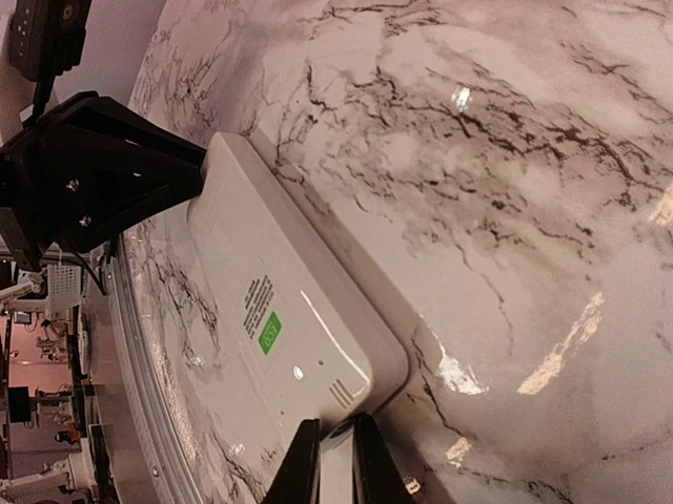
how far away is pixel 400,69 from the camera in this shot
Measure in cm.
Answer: About 10.1 cm from the camera.
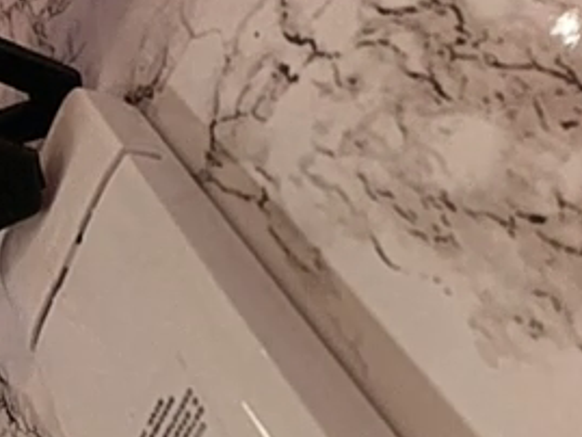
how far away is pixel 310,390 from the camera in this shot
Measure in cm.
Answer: About 9.9 cm from the camera.
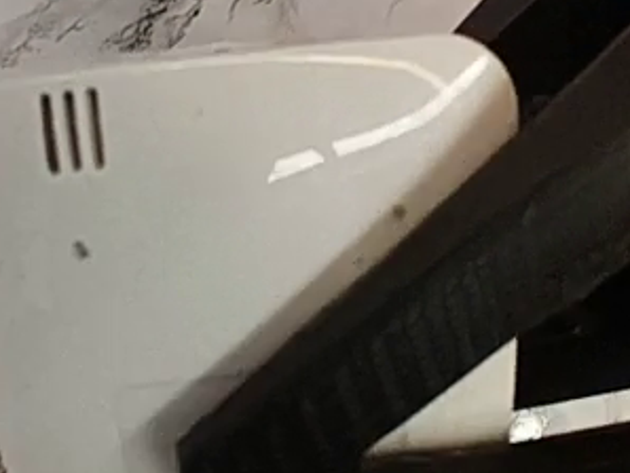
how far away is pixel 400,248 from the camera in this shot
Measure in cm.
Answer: About 6.2 cm from the camera.
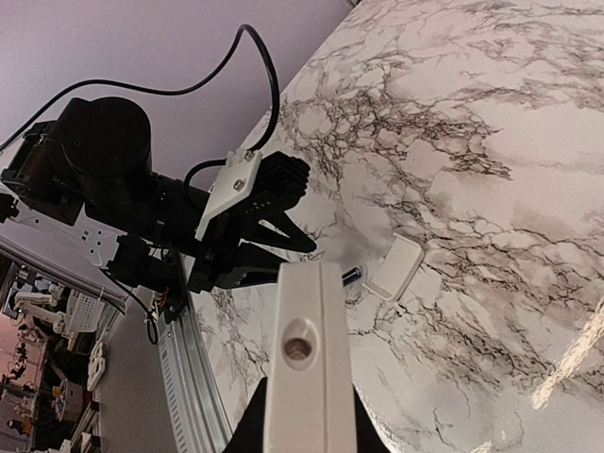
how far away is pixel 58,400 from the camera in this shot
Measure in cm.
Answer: About 168.9 cm from the camera.
